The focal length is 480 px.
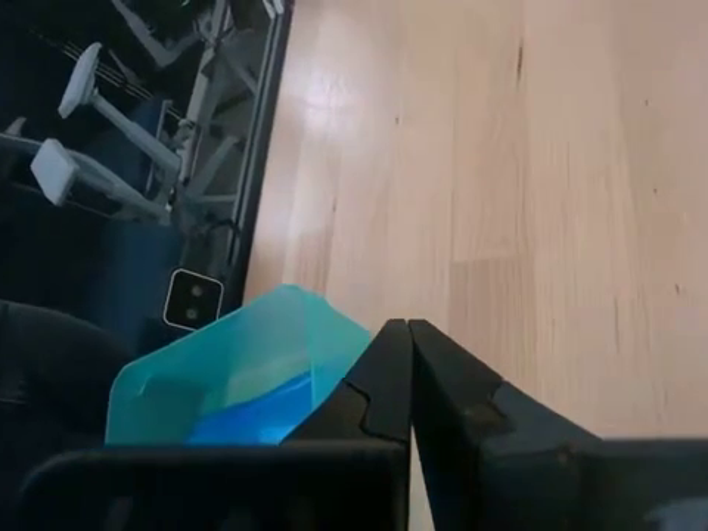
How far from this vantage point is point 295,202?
37.4 cm

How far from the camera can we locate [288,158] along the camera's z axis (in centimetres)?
39.9

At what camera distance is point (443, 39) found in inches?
12.73

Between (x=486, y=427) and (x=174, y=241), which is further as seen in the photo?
(x=174, y=241)

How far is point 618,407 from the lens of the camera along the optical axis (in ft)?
0.630

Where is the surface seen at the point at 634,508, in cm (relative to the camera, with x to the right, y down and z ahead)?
(2.1, 1.8, 3.4)

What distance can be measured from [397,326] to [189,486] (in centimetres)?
6.8

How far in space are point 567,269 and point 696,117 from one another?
87 mm

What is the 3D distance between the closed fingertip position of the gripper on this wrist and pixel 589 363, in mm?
133

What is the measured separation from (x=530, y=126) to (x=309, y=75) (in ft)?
0.744

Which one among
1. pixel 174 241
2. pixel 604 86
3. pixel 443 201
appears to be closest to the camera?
pixel 604 86

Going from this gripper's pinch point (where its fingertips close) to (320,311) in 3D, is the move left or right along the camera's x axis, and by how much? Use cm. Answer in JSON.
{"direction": "left", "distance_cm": 3.1}

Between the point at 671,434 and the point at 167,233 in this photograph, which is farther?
the point at 167,233

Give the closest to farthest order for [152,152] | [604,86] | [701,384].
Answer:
[701,384], [604,86], [152,152]

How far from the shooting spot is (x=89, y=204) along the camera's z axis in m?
1.346

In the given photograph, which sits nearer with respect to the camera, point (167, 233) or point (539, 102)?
point (539, 102)

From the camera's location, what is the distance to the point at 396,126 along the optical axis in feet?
1.075

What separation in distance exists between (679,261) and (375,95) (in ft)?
0.767

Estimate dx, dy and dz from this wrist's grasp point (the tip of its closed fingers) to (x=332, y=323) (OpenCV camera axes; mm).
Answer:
(-25, 13, 145)

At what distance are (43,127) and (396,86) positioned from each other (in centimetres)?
184.7

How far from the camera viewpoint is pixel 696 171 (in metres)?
0.199

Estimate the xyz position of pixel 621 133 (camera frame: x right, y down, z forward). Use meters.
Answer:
(0.129, -0.064, 0.225)

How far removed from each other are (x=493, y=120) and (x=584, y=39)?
62 mm

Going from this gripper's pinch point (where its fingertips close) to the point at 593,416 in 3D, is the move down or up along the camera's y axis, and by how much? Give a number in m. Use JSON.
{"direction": "down", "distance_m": 0.046}

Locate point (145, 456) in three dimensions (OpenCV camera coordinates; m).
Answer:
(-0.015, 0.014, 0.035)

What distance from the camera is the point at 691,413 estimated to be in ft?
0.578

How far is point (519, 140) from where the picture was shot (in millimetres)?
260
